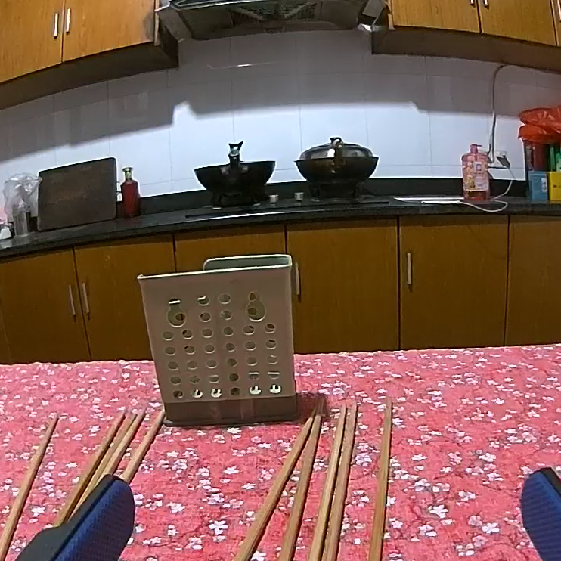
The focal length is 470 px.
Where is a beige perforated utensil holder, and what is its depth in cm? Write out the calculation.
Pixel: (224, 351)
Edges: (149, 344), (293, 337)
Span in the image = √((293 - 149)² + (344 - 337)²) = 144 px
Real span ≈ 12.9 cm
Distance from the camera = focal length · real span / span in the image = 470 · 12.9 / 144 = 42.1 cm
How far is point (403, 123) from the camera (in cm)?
194.0
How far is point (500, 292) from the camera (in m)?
1.63
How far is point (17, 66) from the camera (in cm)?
136.0
